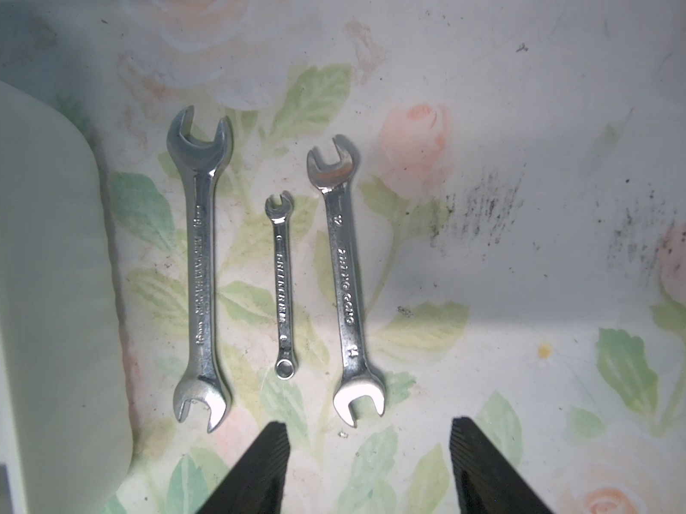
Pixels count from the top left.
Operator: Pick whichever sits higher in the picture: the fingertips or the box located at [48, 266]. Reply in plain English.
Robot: The box located at [48, 266] is higher in the picture.
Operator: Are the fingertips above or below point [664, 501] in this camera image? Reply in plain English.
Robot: The fingertips appear above point [664, 501] in the camera image.
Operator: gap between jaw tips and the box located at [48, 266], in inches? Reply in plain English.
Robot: Distance from the claw tips to the box located at [48, 266] is estimated at 5.9 in.
